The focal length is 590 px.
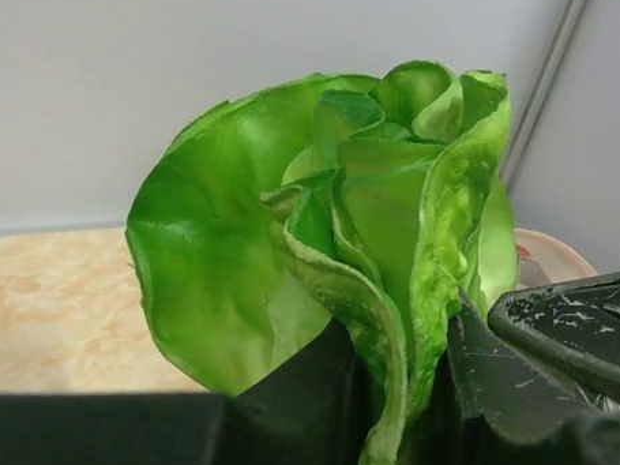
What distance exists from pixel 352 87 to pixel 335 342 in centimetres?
7.1

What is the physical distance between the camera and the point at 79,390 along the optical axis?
0.52m

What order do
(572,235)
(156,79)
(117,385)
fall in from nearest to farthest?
(117,385) → (156,79) → (572,235)

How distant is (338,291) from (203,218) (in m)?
0.06

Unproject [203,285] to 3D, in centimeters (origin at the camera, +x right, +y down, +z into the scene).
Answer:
(-2.5, 1.3, 15.1)

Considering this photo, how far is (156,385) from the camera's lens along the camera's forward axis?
53.7 centimetres

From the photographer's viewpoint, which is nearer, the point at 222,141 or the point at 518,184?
the point at 222,141

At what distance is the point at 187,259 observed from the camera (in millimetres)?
152

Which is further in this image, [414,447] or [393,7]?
[393,7]

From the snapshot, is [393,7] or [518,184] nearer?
[393,7]

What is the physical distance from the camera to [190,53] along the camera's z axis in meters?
0.65

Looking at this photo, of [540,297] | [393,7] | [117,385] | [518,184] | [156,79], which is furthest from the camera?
[518,184]

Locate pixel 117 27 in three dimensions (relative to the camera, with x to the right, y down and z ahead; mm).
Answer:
(-184, -200, 609)

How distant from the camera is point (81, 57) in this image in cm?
61.5

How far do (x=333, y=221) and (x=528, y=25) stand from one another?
0.81 meters

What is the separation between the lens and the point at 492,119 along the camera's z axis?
4.21 inches

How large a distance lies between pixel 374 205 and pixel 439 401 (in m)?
0.03

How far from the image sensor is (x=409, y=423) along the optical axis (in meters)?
0.09

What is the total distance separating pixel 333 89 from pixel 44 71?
0.54 metres

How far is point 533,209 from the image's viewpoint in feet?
3.01

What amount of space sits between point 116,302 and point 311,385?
55.7 cm

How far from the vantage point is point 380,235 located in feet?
0.31

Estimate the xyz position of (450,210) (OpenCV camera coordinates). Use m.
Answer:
(0.025, -0.004, 0.101)
